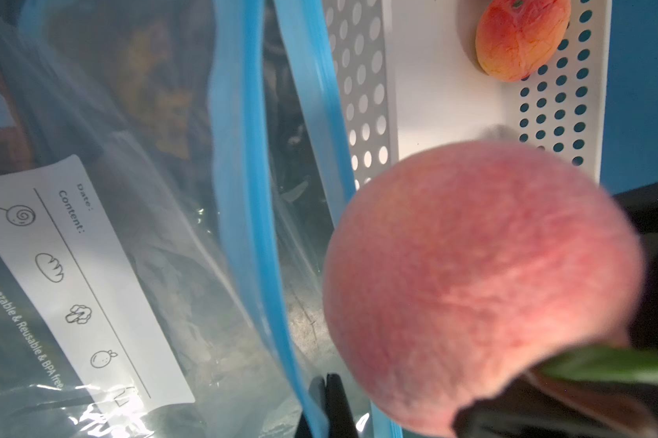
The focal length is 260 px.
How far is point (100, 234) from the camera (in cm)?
12.7
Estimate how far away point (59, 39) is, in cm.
10.8
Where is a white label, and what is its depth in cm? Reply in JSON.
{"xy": [38, 213], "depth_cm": 11.6}
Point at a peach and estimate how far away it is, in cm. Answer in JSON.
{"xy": [522, 25], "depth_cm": 21.5}
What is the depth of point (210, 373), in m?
0.17
